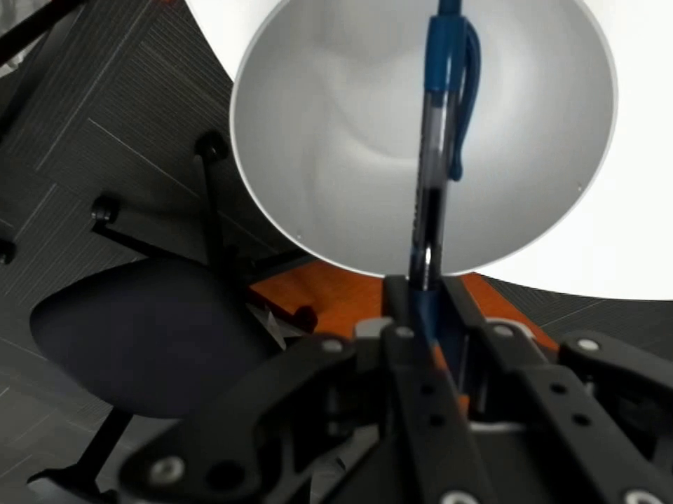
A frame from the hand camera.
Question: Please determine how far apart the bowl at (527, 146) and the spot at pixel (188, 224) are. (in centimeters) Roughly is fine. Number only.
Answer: 122

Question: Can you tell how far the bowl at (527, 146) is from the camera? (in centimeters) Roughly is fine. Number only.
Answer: 28

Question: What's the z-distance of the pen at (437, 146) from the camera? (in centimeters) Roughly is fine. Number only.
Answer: 15

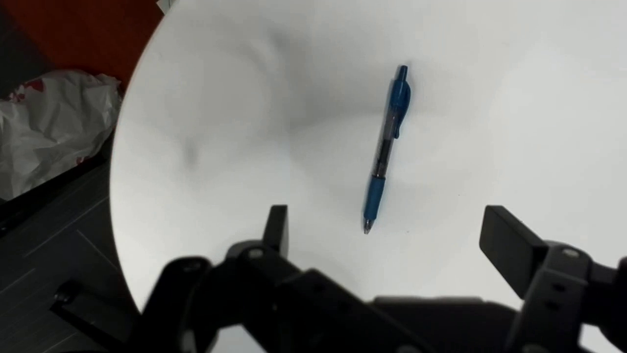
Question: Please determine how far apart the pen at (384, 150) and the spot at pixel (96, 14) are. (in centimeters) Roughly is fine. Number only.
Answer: 102

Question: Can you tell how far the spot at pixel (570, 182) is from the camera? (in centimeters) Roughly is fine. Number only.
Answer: 28

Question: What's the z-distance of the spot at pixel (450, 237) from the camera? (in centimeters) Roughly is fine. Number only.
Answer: 30

